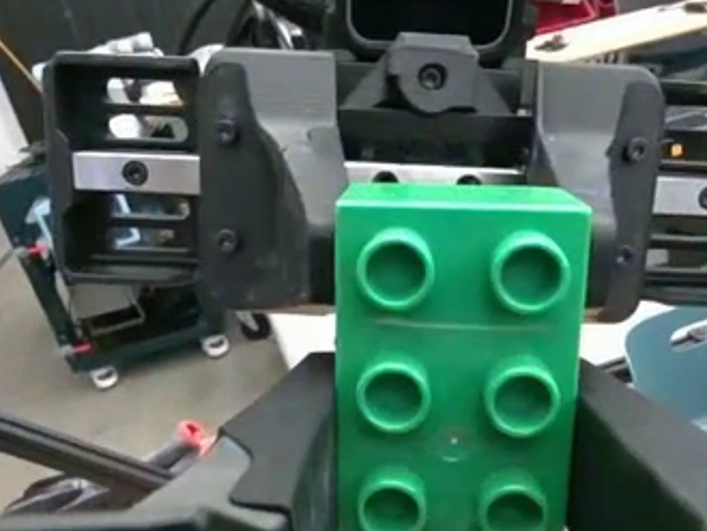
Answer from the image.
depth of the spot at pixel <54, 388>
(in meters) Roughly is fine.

It's 2.77 m away.

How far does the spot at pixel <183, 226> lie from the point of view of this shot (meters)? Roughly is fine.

0.19 m, roughly.

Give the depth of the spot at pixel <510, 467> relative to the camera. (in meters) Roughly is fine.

Roughly 0.09 m.

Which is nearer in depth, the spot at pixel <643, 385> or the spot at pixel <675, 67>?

The spot at pixel <643, 385>, by the look of it.

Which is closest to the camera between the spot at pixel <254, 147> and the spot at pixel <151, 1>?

It's the spot at pixel <254, 147>.

